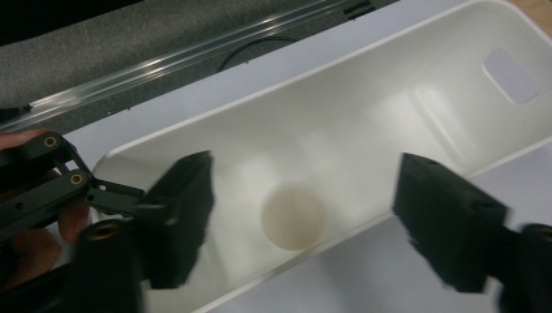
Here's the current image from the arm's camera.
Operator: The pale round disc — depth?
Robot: 23.4 cm
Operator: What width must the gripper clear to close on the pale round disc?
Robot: 5.3 cm
